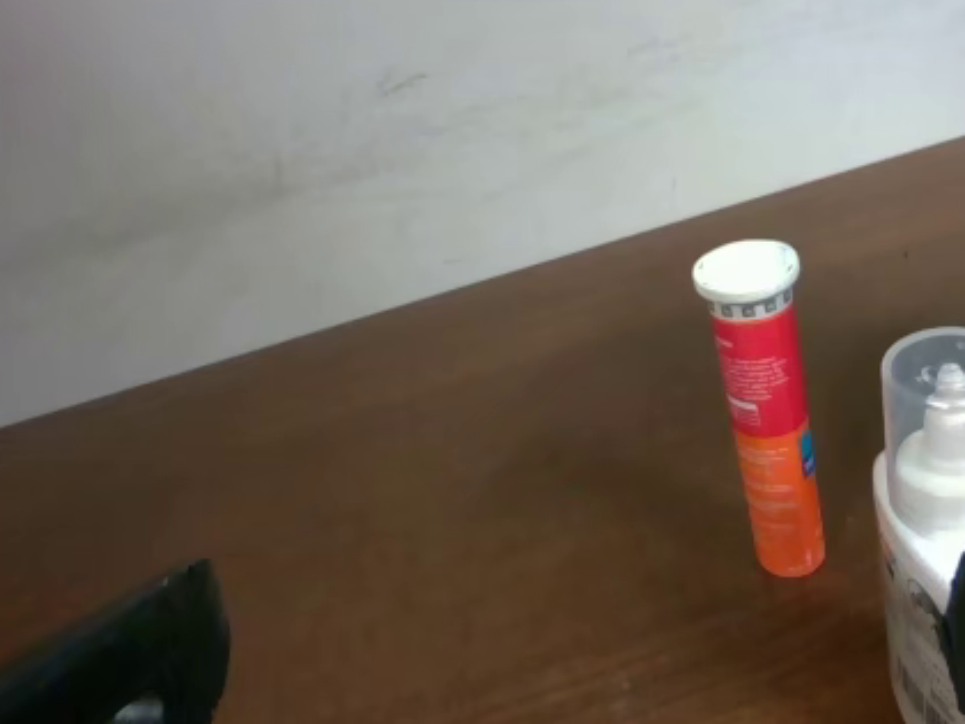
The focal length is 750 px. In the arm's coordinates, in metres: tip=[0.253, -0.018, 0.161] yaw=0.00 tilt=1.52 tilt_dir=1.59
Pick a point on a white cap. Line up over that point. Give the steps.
White cap: pixel (747, 272)
Going straight down, the gripper lands: below the image
Error right in the image ≈ 0.042 m
Error up in the image ≈ 0.153 m
Image right, in the arm's axes = (cos(yaw), sin(yaw)) = (cos(0.00), sin(0.00)) = (1.000, 0.000)
Image up, in the arm's axes = (-sin(yaw), cos(yaw)) = (0.000, 1.000)
Move = error right × image right + error up × image up = 0.042 × (1.000, 0.000) + 0.153 × (0.000, 1.000) = (0.042, 0.153) m
Goal = tip + move = (0.253, -0.018) + (0.042, 0.153) = (0.295, 0.135) m
Distance to move = √(0.042² + 0.153²) = 0.159 m
Lined up to begin with (within 0.02 m)? 0.159 ≥ 0.02, so no
